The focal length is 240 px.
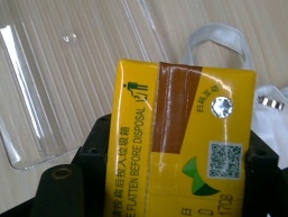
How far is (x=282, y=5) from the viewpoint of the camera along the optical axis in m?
0.319

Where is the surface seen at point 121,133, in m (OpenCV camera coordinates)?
(-0.007, 0.007, 0.073)

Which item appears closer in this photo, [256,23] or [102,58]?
[102,58]

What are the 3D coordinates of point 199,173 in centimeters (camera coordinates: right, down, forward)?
(1.6, 1.9, 7.2)

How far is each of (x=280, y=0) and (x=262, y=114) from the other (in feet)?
0.522

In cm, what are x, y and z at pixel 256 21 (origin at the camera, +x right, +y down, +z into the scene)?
(14.3, -11.0, 31.3)

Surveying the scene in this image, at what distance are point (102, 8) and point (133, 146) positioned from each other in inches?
10.40

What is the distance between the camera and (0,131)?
26.8cm

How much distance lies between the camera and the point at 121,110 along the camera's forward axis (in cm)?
7.3

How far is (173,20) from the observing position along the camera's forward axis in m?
0.303

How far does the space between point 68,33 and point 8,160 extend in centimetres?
15.9

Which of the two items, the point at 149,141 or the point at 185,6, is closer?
the point at 149,141

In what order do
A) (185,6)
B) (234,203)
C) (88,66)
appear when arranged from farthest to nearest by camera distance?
1. (185,6)
2. (88,66)
3. (234,203)

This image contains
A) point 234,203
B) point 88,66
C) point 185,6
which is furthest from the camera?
point 185,6

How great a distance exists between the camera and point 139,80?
7.2 cm

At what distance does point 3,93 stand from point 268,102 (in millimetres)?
301

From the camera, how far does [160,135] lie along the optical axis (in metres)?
0.072

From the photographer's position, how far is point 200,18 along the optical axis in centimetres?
30.7

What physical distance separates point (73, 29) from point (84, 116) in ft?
0.341

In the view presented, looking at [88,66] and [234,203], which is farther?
[88,66]

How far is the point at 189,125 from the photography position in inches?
2.84

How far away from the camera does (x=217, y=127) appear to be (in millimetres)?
72
